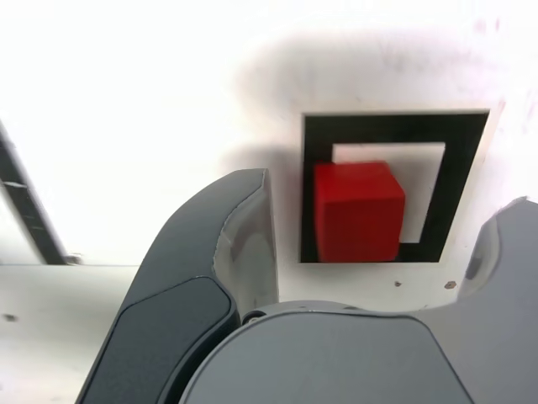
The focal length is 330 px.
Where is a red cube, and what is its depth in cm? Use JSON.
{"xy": [359, 202], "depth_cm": 16.0}
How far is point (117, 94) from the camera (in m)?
0.172
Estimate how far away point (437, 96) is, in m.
0.166
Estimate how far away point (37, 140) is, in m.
0.187
